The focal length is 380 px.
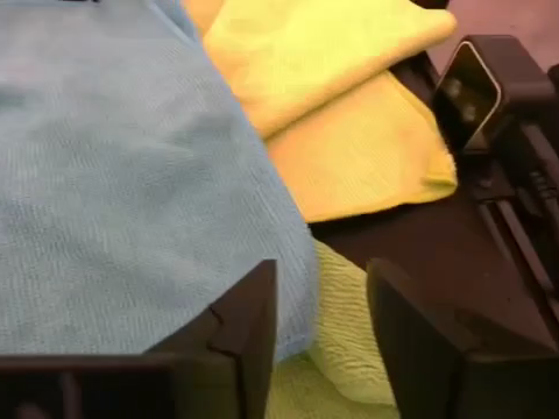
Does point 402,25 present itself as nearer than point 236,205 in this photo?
No

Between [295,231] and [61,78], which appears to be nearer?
[295,231]

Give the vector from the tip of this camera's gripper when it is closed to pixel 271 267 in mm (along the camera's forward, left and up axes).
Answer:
(-8, 15, 5)

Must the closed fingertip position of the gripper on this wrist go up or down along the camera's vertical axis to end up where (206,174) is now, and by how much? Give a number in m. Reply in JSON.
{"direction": "up", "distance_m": 0.036}

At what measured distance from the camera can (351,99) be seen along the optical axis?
0.216 metres

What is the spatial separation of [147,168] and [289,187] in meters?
0.066

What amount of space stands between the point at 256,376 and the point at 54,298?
106 mm

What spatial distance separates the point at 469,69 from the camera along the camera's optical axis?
0.592ft

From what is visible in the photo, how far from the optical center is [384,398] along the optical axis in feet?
0.430

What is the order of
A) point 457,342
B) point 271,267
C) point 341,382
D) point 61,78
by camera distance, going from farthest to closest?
point 61,78, point 341,382, point 271,267, point 457,342

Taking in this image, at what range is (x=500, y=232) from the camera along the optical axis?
0.592 feet

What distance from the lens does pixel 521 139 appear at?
0.549ft

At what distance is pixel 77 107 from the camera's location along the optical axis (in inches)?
7.46

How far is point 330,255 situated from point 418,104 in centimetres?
10.9

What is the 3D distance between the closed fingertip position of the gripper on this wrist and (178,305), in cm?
6.6

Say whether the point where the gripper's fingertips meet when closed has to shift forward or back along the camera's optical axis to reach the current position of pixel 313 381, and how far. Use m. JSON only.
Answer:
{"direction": "forward", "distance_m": 0.031}

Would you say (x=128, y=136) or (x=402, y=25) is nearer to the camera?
(x=128, y=136)

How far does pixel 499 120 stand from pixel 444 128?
0.121ft

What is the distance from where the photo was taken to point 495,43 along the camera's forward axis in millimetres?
178

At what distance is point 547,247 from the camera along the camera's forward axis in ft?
0.556

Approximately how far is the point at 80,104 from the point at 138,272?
0.324 ft

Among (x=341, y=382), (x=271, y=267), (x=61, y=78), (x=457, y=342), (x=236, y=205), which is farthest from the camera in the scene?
(x=61, y=78)

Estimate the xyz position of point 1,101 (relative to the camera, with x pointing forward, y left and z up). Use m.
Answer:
(0.197, 0.143, 0.056)

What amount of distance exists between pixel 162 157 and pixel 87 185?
1.34 inches

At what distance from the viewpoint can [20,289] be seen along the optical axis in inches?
5.68

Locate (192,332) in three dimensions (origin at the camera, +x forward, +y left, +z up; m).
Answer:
(0.065, 0.015, -0.021)

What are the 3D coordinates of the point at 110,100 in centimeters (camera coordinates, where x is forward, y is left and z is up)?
(19.5, 8.6, 5.6)
